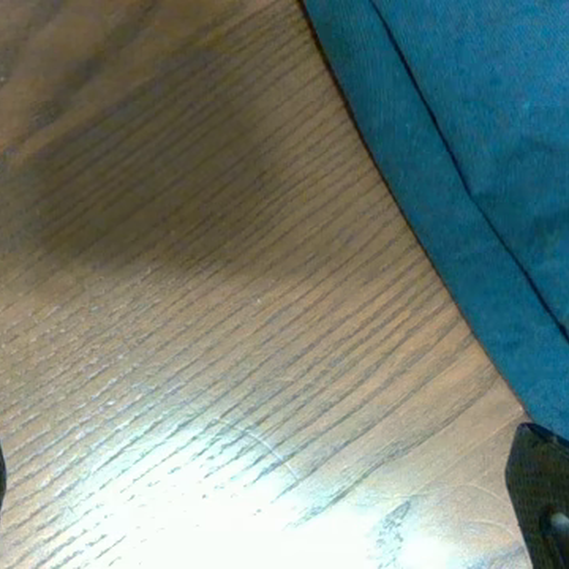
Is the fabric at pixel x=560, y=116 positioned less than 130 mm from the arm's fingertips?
No
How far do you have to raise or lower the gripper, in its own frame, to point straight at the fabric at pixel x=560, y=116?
Up by 50 mm
